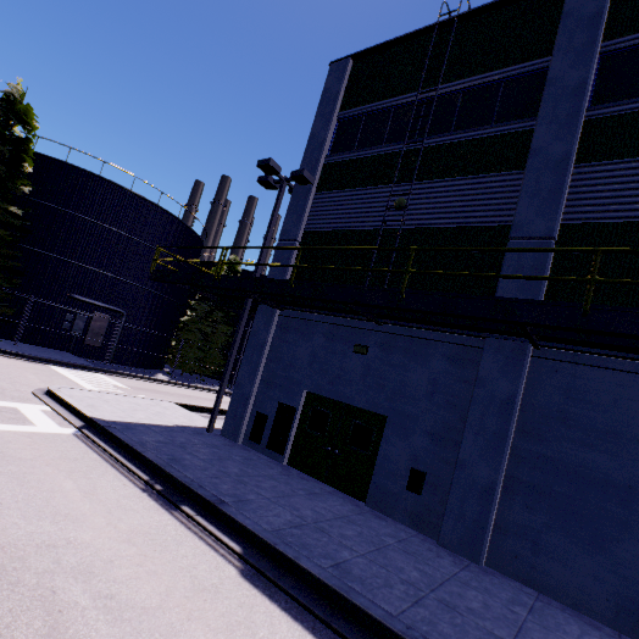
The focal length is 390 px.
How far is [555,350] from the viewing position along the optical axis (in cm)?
880

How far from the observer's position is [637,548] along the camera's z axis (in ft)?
23.5

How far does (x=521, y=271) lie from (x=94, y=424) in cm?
1190

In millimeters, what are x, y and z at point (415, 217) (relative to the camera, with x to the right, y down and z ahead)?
(2808, -2996, 11856)

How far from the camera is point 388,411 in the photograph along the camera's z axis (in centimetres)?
1057

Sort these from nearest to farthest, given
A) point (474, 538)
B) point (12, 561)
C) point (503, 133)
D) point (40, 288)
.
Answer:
point (12, 561) → point (474, 538) → point (503, 133) → point (40, 288)

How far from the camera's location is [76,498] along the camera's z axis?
6.49m

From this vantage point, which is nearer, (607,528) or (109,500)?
(109,500)

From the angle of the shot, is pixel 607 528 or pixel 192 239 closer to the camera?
pixel 607 528

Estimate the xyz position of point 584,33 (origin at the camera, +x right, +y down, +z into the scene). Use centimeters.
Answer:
(657, -710, 1033)

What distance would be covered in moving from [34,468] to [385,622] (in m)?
6.78

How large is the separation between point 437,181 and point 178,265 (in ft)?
83.0

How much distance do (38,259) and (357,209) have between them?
22.7m

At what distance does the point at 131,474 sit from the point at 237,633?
16.4 feet

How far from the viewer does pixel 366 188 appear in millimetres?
13274

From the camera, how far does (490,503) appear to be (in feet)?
27.7

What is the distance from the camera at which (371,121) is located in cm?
1420

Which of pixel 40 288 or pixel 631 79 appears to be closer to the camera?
pixel 631 79

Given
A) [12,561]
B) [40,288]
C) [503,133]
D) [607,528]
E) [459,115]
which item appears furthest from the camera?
[40,288]

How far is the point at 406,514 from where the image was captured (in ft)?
31.3

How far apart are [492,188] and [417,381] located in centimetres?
550

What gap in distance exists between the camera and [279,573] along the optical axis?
19.3ft

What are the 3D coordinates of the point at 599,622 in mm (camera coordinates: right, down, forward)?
(5093, 5546, 7122)
